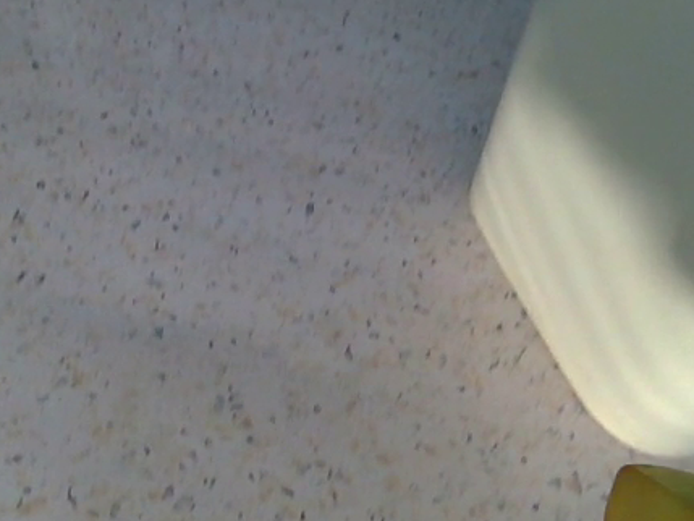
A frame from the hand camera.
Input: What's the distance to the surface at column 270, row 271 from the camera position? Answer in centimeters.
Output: 21.2 centimeters
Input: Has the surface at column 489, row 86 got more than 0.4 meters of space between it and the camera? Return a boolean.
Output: false
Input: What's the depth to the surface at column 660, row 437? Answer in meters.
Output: 0.182 meters
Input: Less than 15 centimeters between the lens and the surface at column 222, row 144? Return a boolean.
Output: false
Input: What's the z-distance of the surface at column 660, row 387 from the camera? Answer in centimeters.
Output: 16.6 centimeters
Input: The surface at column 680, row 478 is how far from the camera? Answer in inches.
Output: 3.4 inches
